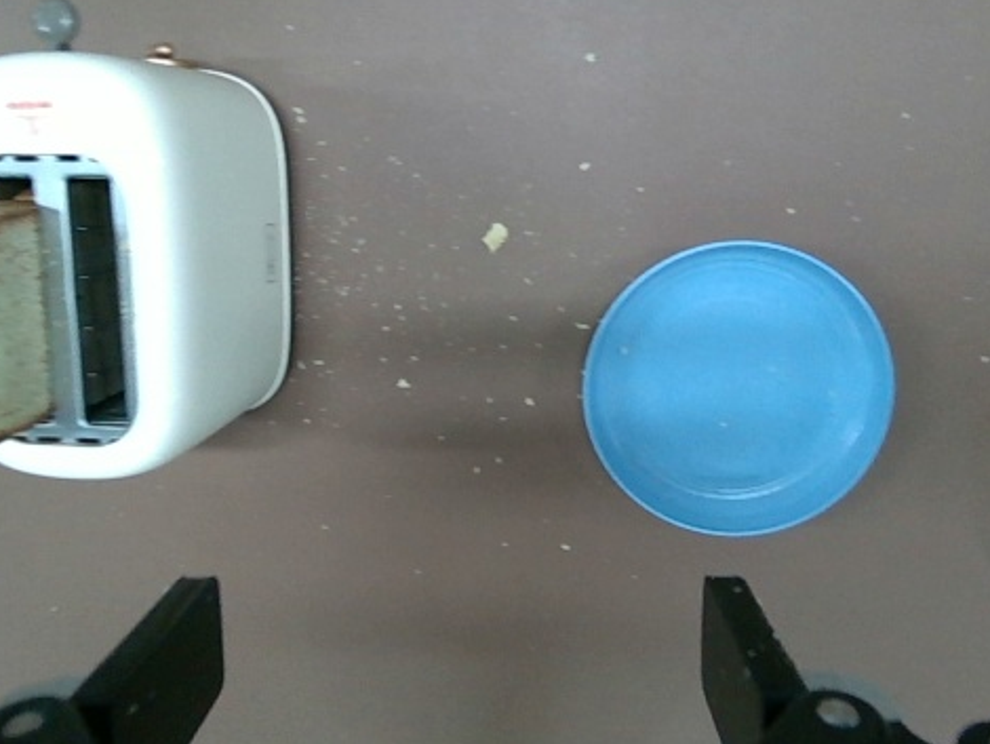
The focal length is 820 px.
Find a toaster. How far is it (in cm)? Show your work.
Position in the image: (146, 159)
Edge pixels: (105, 56), (121, 475)
Size in the image = √((121 - 105)² + (475 - 56)²) = 419 px
True size ≈ 21.2 cm
Depth = focal length · true size / size in the image = 820 · 21.2 / 419 = 41.5 cm
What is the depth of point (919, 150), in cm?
51.9
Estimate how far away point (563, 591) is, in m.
0.585
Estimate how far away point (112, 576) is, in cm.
61.5
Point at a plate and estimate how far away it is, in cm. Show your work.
Position in the image: (742, 365)
Edge pixels: (584, 387), (894, 387)
Size in the image = 894 - 584 = 310 px
True size ≈ 19.9 cm
Depth = focal length · true size / size in the image = 820 · 19.9 / 310 = 52.6 cm
